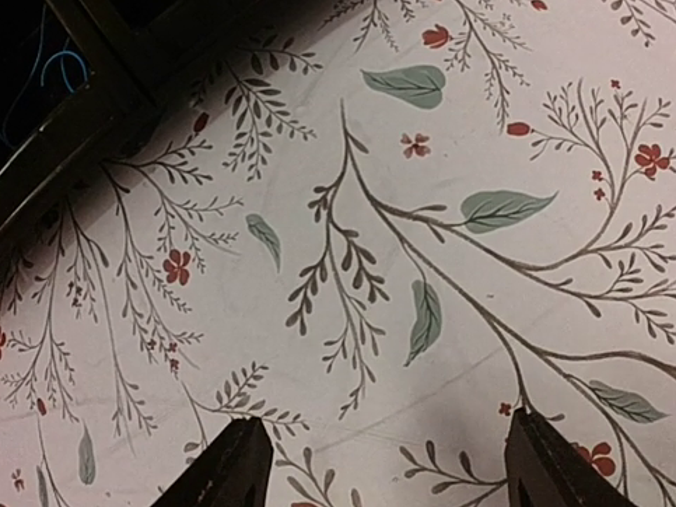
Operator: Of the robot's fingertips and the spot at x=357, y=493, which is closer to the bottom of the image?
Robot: the spot at x=357, y=493
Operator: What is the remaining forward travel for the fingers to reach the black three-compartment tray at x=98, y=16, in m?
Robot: ~0.097 m
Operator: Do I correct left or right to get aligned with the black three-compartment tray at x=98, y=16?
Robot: left
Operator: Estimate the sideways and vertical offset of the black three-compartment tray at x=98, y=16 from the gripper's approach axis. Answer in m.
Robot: left: 0.102 m, then up: 0.085 m
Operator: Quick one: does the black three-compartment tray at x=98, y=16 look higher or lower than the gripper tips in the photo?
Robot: higher
